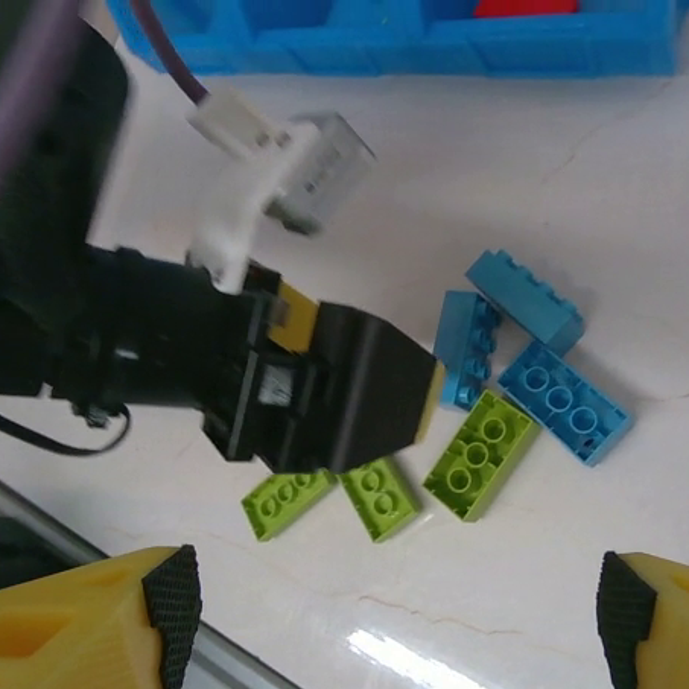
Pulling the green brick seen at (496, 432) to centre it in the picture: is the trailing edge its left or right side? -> right
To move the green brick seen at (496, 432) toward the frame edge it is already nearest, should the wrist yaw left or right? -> left
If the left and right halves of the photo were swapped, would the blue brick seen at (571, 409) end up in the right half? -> no
